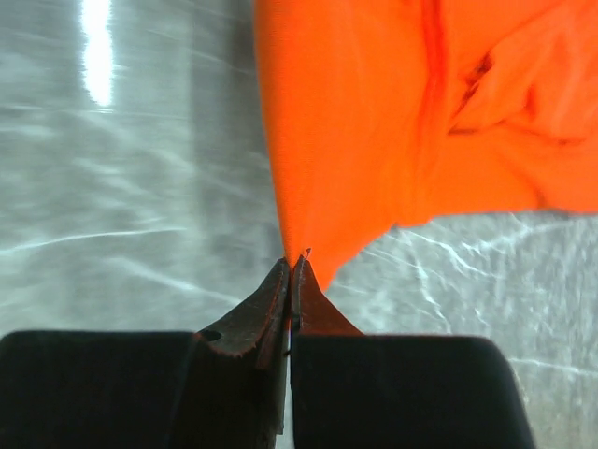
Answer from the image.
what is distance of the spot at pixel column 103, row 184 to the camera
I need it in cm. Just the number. 24.0
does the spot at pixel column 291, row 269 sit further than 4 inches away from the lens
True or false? true
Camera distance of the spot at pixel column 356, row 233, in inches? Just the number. 10.7
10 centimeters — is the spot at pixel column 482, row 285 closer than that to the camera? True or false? false
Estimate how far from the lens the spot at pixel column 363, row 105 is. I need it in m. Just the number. 0.245
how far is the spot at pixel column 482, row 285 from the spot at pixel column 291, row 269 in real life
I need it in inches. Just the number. 10.7
